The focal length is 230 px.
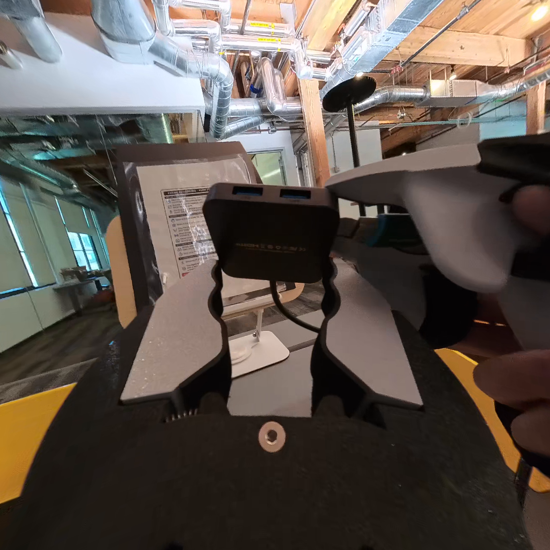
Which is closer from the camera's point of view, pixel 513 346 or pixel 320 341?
pixel 320 341

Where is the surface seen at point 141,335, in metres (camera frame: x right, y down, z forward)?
(-0.044, 0.020, 0.077)

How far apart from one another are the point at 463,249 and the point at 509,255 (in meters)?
0.016

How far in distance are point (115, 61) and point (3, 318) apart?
3739 mm

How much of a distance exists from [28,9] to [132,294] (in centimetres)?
264.5

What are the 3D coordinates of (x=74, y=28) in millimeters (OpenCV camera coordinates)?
(-1804, -2210, 2072)

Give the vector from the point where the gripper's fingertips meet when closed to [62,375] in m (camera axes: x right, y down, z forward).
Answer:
(-2.067, 0.990, 2.100)

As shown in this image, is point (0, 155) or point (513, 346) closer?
point (513, 346)

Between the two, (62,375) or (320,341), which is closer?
(320,341)

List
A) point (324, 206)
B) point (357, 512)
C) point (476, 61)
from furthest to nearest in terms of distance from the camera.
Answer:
point (476, 61), point (324, 206), point (357, 512)

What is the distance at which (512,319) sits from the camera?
0.094 metres

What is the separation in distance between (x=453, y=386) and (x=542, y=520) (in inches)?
10.40

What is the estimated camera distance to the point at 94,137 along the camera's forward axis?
11.307 feet

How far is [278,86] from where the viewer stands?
3.065 meters

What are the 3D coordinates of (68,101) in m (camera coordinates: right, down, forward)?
(-1.890, -1.589, 2.110)

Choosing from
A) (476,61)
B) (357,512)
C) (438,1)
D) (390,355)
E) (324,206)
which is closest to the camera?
(357,512)

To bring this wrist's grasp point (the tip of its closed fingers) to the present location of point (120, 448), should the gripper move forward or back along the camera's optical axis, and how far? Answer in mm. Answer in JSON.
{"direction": "back", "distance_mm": 93}

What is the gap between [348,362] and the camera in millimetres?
70

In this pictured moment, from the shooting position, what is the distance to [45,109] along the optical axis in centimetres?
208.4

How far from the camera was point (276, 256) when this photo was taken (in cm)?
12.2

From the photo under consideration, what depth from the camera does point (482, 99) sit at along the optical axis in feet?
13.949

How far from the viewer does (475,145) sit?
0.280 feet

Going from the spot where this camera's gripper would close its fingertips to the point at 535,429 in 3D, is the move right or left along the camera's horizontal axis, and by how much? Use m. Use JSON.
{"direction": "right", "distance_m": 0.095}

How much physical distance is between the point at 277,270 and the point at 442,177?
83 millimetres

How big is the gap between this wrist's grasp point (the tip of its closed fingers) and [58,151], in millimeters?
4916

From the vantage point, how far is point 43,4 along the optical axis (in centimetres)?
201.2

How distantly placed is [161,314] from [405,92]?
504.2cm
